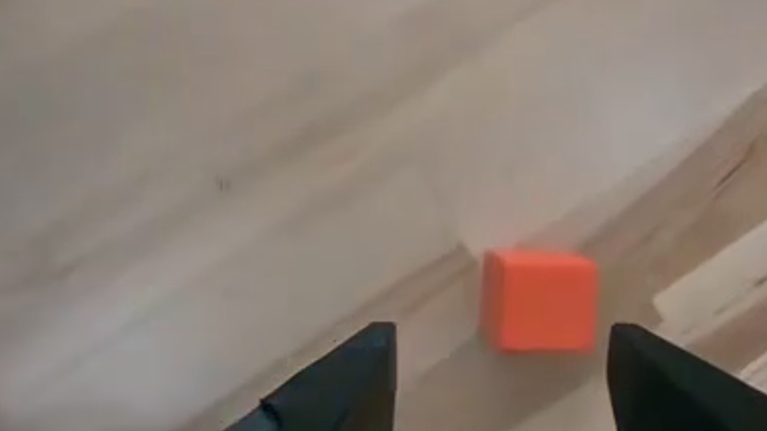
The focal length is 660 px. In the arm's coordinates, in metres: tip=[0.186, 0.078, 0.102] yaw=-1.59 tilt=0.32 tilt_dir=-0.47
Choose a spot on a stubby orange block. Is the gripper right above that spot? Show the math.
Stubby orange block: pixel (537, 300)
Where the gripper would land: (435, 279)
Gap right in the image ≈ 0.028 m
Gap up in the image ≈ -0.004 m
Image right, in the arm's axes = (cos(yaw), sin(yaw)) = (cos(-1.59), sin(-1.59)) = (-0.019, -1.000)
Image up, in the arm's axes = (-sin(yaw), cos(yaw)) = (1.000, -0.019)
Move = gap right * image right + gap up * image up = 0.028 * (-0.019, -1.000) + (-0.004) * (1.000, -0.019) = (-0.005, -0.028) m
Target = tip + move = (0.186, 0.078) + (-0.005, -0.028) = (0.181, 0.050) m
Distance to move = sqrt((-0.005)^2 + (-0.028)^2) = 0.028 m
Lined up (within 0.02 m)? 0.028 >= 0.02, so no
